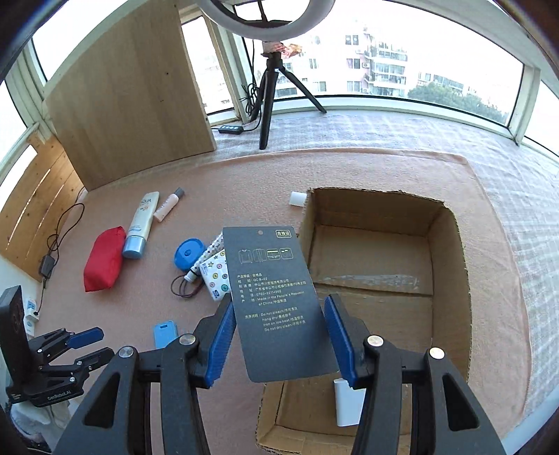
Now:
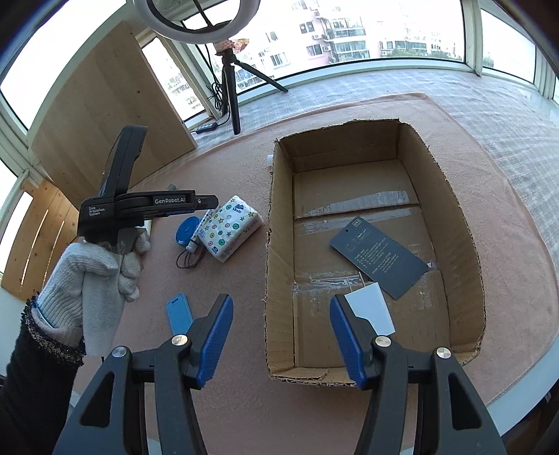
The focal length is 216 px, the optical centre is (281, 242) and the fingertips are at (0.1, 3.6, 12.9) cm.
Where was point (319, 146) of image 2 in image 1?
[352, 205]
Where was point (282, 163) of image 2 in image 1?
[310, 215]
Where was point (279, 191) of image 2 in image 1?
[300, 248]
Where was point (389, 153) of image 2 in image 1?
[419, 229]
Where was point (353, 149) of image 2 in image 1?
[386, 218]
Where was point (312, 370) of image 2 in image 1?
[291, 435]
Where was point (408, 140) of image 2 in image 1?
[445, 226]
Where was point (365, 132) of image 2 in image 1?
[404, 205]
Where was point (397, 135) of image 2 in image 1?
[434, 216]
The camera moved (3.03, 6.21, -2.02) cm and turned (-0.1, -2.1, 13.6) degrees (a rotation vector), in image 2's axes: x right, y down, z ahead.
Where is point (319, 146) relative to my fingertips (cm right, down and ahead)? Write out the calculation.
In image 1: (352, 205)
Lens distortion: too large to triangulate
Depth by eye ≈ 25.5 cm
Right of the camera ≈ 4.9 cm
Down from the camera ≈ -12.3 cm
Offset = (right, down, depth) − fingertips = (4.9, -12.3, 25.5) − (0.1, 3.6, 12.9) = (4.8, -15.9, 12.6) cm
Is that point where the fingertips would close? no
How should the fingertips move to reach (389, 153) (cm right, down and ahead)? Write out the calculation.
In image 1: (419, 229)
Lens distortion: too large to triangulate
Depth by eye ≈ 24.7 cm
Right of the camera ≈ 14.6 cm
Down from the camera ≈ -12.1 cm
Offset = (right, down, depth) − fingertips = (14.6, -12.1, 24.7) − (0.1, 3.6, 12.9) = (14.5, -15.7, 11.8) cm
Is that point where the fingertips would close? no
